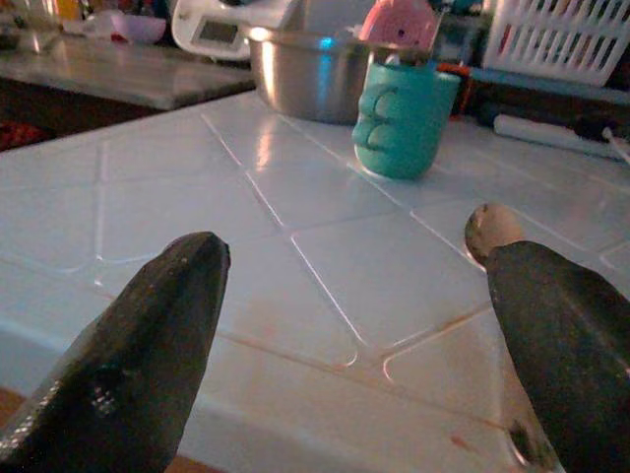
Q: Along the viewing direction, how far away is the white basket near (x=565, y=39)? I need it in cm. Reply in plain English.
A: The depth of the white basket near (x=565, y=39) is 64.0 cm.
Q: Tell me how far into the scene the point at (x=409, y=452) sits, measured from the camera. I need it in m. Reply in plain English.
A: The range from the camera to the point at (x=409, y=452) is 0.129 m.
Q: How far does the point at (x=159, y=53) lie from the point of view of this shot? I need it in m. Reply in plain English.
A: The point at (x=159, y=53) has a depth from the camera of 0.898 m.
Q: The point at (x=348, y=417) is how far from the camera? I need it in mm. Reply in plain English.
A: The camera sees the point at (x=348, y=417) at a depth of 137 mm.
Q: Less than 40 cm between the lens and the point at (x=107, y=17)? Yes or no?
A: no
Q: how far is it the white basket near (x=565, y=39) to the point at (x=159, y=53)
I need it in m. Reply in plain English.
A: The Euclidean distance from the white basket near (x=565, y=39) to the point at (x=159, y=53) measures 0.805 m.
